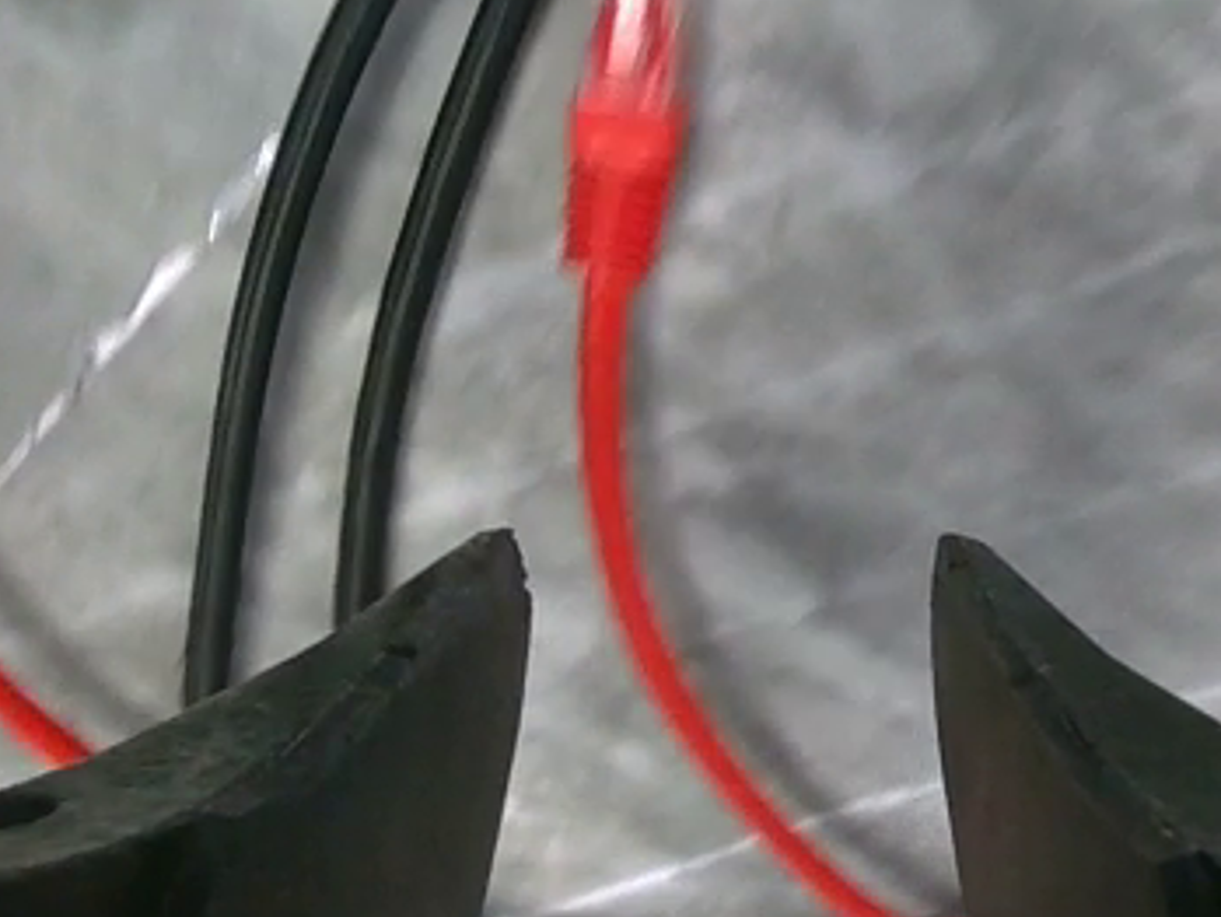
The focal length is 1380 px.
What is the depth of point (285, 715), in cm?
9.3
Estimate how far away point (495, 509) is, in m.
0.20
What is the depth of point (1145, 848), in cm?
6.9
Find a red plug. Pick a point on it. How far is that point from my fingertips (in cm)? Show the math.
Where the fingertips would meet: at (721, 570), depth: about 14.9 cm
Red plug: at (631, 106), depth: about 16.3 cm
Ahead = object depth - fingertip depth = 16.3 - 14.9 = 1.4 cm
Right of the fingertips: about -1.1 cm
Down from the fingertips: about -5.3 cm
Total distance = sqrt(ahead^2 + right^2 + down^2) = sqrt(1.4^2 + (-1.1)^2 + (-5.3)^2) = 5.6 cm
